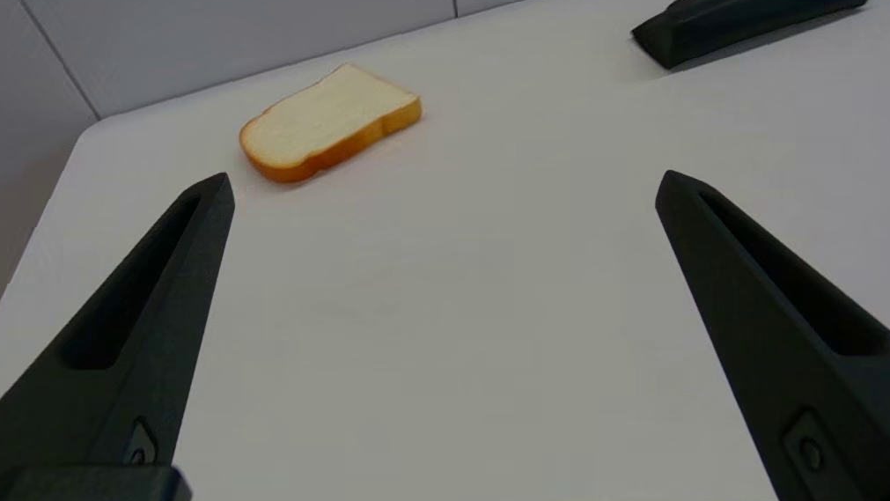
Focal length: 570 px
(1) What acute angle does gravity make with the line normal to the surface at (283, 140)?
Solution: Roughly 1 degree.
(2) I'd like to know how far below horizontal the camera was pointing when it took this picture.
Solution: Roughly 45 degrees.
